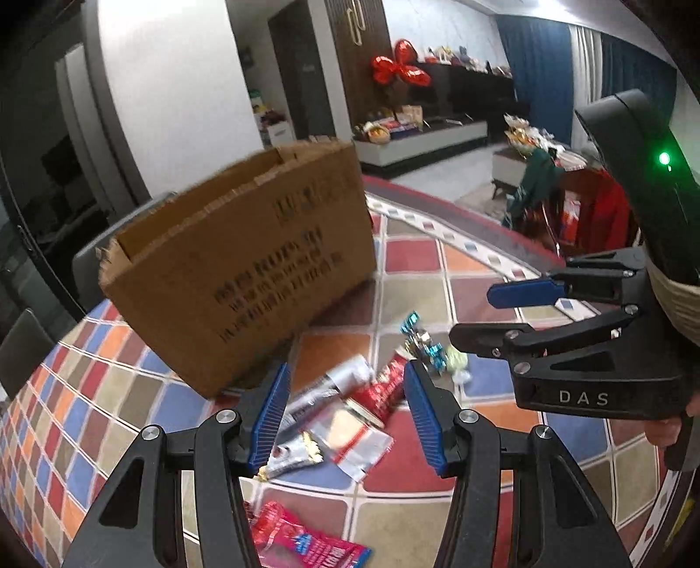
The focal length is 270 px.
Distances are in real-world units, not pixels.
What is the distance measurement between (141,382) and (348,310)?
0.274 meters

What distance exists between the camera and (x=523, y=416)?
0.168 metres

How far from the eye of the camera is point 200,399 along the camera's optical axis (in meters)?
0.229

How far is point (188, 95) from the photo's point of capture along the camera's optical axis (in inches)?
30.14

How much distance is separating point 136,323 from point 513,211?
0.655 metres

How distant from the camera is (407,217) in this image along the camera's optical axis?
0.389 metres

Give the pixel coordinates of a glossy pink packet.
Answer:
(301, 538)

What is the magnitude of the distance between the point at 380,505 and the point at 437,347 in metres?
0.135

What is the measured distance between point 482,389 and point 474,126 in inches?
133.61

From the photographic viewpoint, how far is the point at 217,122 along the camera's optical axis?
92.6cm

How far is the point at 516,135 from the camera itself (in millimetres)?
1392

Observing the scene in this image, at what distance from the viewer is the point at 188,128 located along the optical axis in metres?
0.857

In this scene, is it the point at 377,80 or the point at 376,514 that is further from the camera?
the point at 377,80

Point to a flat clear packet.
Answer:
(350, 433)

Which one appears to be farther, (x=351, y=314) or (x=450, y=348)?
(x=351, y=314)

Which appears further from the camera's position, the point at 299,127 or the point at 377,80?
the point at 299,127

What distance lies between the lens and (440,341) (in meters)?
0.234

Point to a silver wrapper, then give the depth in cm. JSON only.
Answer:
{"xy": [323, 389], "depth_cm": 20.6}

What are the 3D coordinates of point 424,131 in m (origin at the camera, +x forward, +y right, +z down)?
(2.149, 0.745, -1.593)

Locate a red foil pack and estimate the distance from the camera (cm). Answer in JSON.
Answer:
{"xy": [385, 389], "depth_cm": 19.4}

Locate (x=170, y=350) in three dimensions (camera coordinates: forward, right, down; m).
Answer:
(0.171, -0.135, 0.041)
